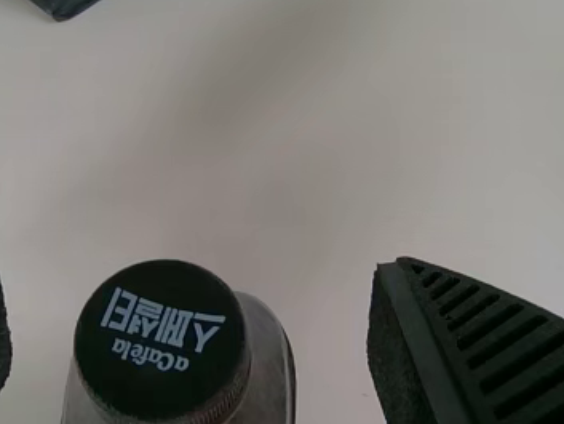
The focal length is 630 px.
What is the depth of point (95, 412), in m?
0.15
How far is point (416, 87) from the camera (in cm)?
39.3
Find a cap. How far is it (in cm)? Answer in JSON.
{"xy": [160, 348], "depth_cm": 13.7}
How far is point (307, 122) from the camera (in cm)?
38.0
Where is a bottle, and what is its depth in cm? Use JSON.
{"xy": [178, 400], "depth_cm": 13.2}
